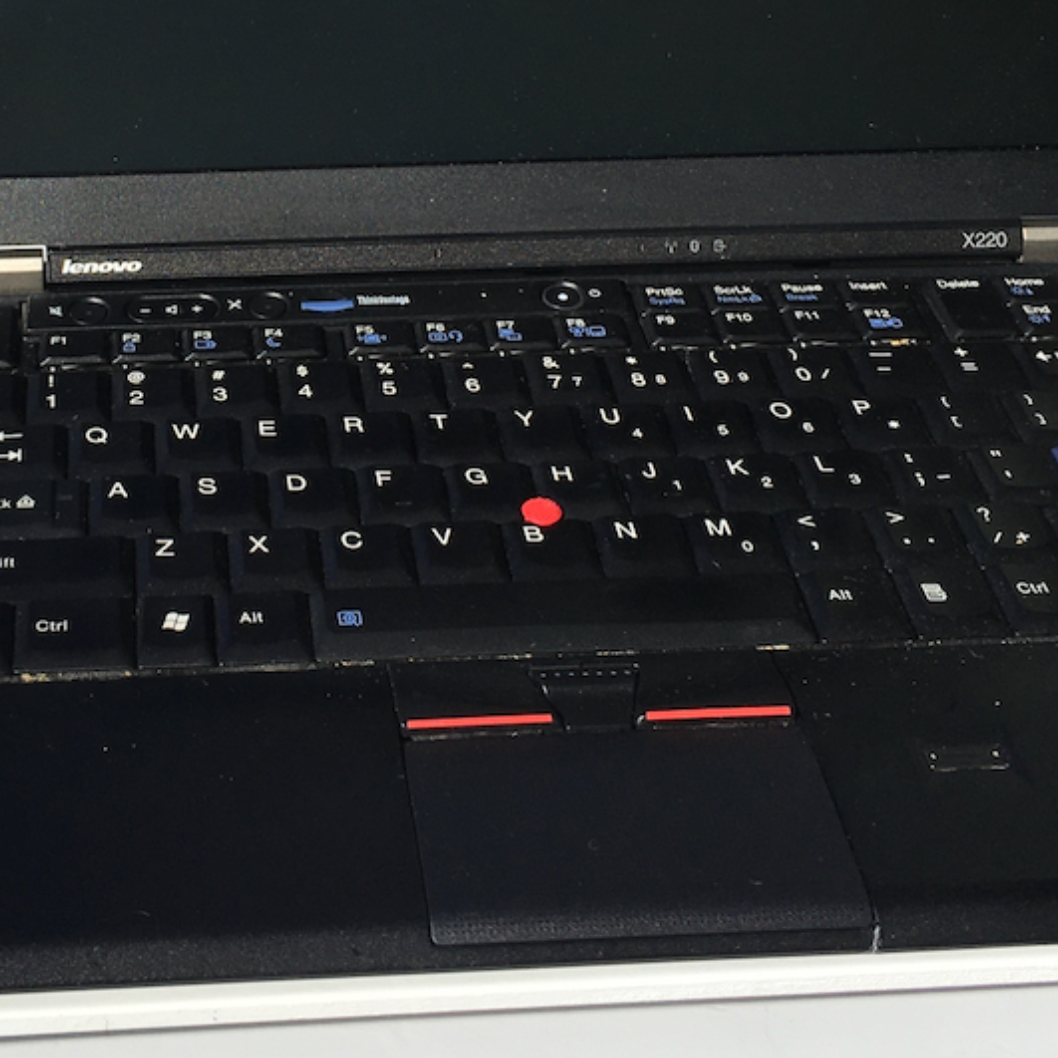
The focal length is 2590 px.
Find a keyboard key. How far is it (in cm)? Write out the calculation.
Location: (568, 616)
Edge pixels: (327, 626), (807, 616)
Apparent size = sqrt((807 - 327)**2 + (626 - 616)**2) = 480 px
Actual size ~ 9.8 cm
Depth = focal length * actual size / apparent size = 2590 * 9.8 / 480 = 52.9 cm
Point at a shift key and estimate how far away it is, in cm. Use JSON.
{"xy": [30, 570], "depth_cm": 53.7}
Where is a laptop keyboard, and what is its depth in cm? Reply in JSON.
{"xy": [590, 473], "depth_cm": 56.2}
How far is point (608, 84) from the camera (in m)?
0.63
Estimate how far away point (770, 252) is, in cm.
62.9
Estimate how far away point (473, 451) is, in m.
0.56
